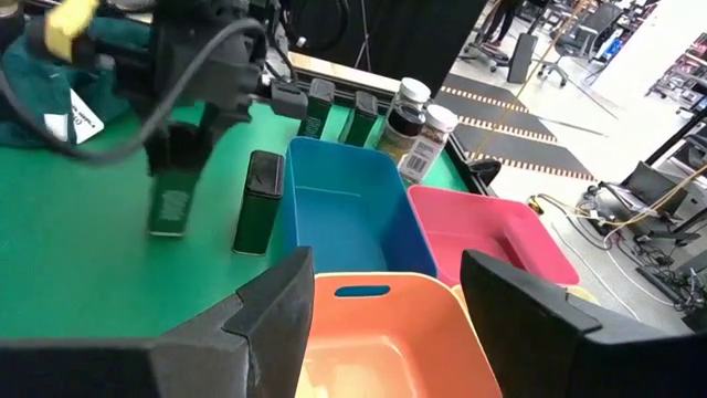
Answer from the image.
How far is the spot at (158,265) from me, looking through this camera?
Roughly 0.31 m.
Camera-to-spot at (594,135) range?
Its depth is about 4.01 m.
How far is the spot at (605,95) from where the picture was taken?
Estimated at 4.87 m.
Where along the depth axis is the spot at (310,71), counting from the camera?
Looks like 0.65 m.
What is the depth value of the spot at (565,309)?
The spot at (565,309) sits about 0.07 m away.
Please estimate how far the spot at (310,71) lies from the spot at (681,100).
5.77 m
